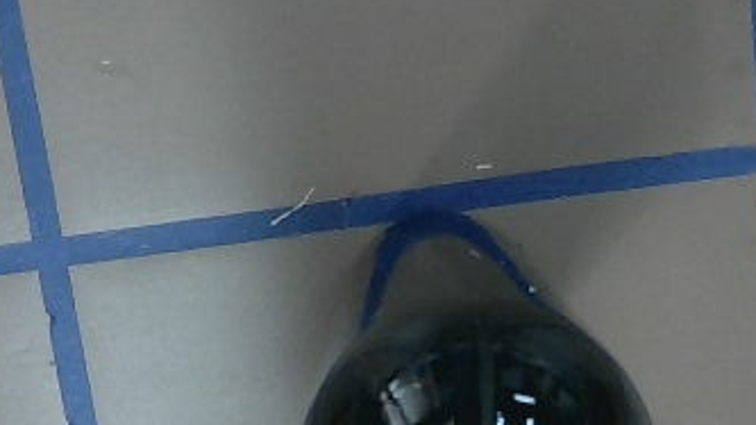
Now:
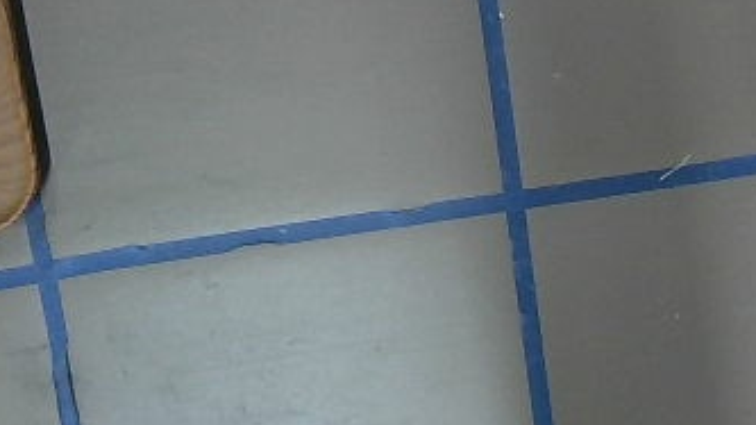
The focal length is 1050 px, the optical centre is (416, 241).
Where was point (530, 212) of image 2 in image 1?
[74, 269]
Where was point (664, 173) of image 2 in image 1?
[277, 215]
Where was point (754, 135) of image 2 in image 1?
[414, 158]
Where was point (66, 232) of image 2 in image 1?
out of view
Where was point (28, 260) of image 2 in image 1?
out of view
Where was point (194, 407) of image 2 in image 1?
out of view
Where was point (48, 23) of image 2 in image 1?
out of view
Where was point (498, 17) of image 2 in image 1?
out of view
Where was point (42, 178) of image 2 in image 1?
out of view
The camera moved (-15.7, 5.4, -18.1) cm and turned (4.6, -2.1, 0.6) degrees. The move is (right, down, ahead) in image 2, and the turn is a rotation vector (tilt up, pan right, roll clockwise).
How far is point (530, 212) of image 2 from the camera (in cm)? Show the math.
Match in image 1: (74, 269)
Lens distortion: small
Corrected for the turn = (74, 269) rotated by (-4.6, 2.1, -0.6) degrees = (115, 356)
Parallax in x = 115 - 530 = -415 px
Pixels from centre = 115 - 416 = -301 px
Depth = (focal length * move right - pixels from centre * move ahead) / parallax = (1050 * (-15.7) - (-301) * (-18.1)) / (-415) = (-16485 - 5448.1) / (-415) = -21933.1 / (-415) = 52.9 cm
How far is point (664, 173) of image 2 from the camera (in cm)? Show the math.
Match in image 1: (277, 215)
Lens distortion: small
Corrected for the turn = (277, 215) rotated by (-4.6, 2.1, -0.6) degrees = (316, 301)
Parallax in x = 316 - 664 = -348 px
Pixels from centre = 316 - 416 = -100 px
Depth = (focal length * move right - pixels from centre * move ahead) / parallax = (1050 * (-15.7) - (-100) * (-18.1)) / (-348) = (-16485 - 1810) / (-348) = -18295 / (-348) = 52.6 cm
